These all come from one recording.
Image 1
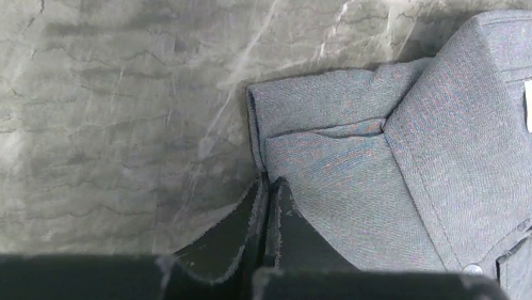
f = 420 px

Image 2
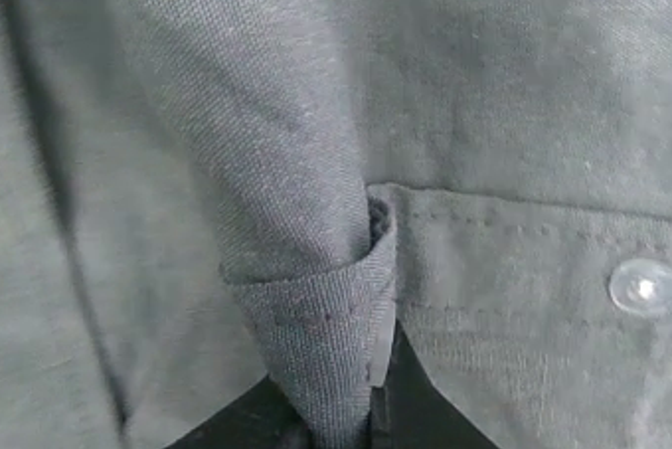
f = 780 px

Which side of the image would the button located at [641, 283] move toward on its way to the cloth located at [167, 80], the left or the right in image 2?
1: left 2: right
1
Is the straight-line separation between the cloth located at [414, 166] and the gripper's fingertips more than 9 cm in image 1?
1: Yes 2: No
2
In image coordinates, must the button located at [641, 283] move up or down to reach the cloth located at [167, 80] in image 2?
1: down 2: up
2
